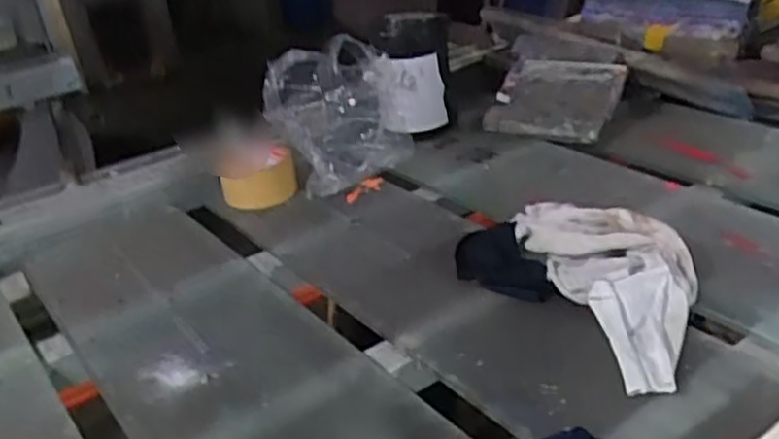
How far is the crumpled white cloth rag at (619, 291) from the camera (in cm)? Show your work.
Endpoints: (537, 202), (674, 392)
Actual span ≈ 21.5 cm
Span in the image = √((674 − 537)² + (392 − 202)²) = 234 px
Focal length ≈ 760 px
Depth = focal length × actual span / span in the image = 760 × 21.5 / 234 = 69.8 cm
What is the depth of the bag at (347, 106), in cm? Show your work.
Endpoints: (291, 48), (358, 185)
Actual span ≈ 20.0 cm
Span in the image = √((358 − 291)² + (185 − 48)²) = 153 px
Depth = focal length × actual span / span in the image = 760 × 20.0 / 153 = 99.3 cm
